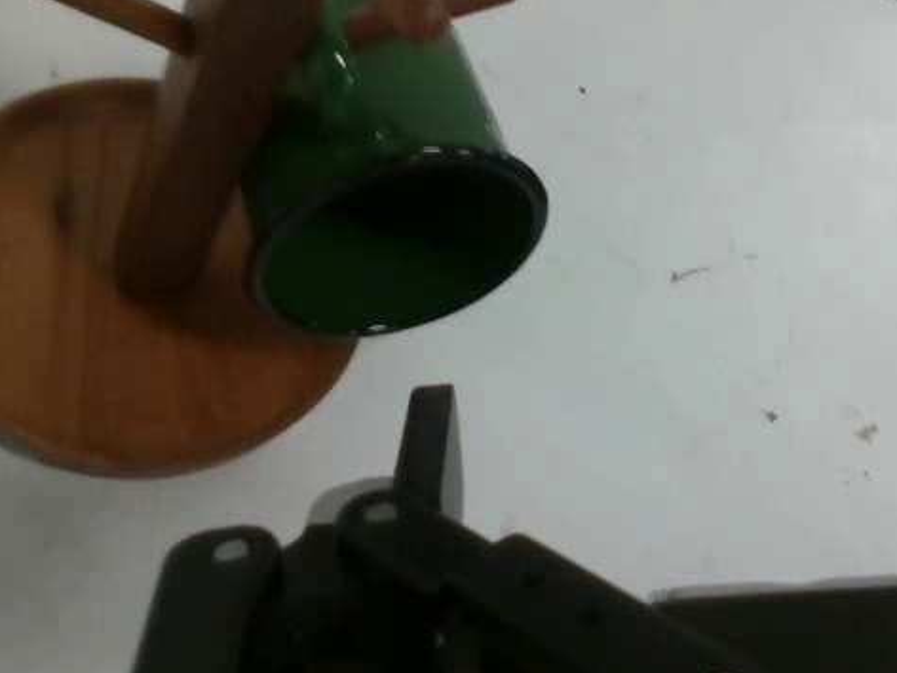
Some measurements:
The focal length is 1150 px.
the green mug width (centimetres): 9.0
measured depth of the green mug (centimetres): 39.3
